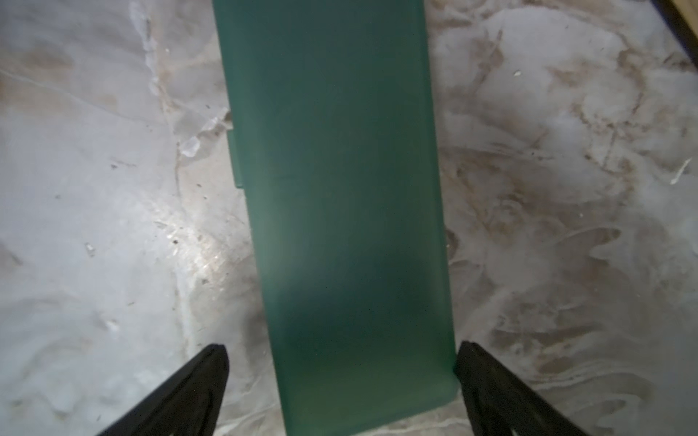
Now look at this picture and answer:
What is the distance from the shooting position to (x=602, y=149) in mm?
127

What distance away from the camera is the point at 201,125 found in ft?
0.334

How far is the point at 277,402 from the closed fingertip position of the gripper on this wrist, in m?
0.048

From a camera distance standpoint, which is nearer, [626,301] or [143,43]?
[143,43]

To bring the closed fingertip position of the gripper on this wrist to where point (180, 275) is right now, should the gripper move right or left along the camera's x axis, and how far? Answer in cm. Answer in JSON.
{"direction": "left", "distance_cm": 7.1}

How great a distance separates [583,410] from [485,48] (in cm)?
19.0

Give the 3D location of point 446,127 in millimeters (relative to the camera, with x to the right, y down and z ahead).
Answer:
(48, -40, 115)

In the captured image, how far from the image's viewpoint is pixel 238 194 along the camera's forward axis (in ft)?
0.346

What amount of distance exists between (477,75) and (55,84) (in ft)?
0.577

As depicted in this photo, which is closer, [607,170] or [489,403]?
[489,403]

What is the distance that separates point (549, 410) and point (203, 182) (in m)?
0.132

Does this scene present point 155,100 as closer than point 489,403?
No

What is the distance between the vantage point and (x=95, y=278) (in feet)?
0.332

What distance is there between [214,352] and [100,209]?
72 mm

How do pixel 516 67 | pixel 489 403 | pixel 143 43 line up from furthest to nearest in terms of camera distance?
pixel 516 67 → pixel 143 43 → pixel 489 403

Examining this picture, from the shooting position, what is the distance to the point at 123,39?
0.314 feet

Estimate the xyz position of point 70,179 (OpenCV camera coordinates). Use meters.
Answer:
(-0.109, -0.014, 0.097)

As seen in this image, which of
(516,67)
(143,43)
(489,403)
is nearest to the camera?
(489,403)

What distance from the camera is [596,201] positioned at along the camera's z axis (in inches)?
5.08

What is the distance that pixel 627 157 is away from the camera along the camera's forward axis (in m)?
0.129

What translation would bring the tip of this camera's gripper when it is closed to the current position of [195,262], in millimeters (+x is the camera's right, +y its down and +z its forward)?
(-65, -33, 10)

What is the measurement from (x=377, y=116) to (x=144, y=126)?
0.094 metres

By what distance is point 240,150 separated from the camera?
0.088 m

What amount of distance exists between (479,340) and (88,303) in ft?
0.591

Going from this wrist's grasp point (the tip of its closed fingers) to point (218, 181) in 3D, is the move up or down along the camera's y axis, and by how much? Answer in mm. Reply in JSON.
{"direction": "up", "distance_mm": 65}

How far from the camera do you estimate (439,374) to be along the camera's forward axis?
0.100m

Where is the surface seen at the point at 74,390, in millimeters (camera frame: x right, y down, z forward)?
(-114, 68, 103)
